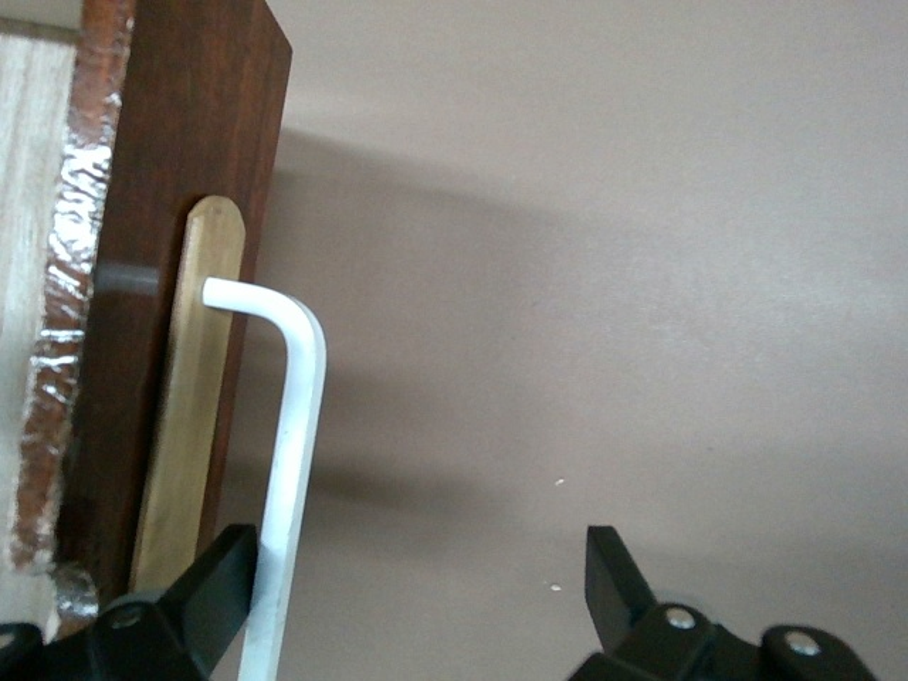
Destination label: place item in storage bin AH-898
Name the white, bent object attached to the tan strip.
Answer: A handle
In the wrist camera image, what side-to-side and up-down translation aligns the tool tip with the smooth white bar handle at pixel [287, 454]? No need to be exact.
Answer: Correction is 3 cm left and 4 cm up.
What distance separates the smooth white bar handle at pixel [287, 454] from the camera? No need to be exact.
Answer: 14 cm, roughly.
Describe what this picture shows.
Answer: A white handle on a tan strip is mounted to a dark brown wooden panel beside a plain greyish surface, with black gripper fingers at the bottom edge.
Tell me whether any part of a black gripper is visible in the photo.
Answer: Yes, it is.
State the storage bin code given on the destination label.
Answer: AH-898
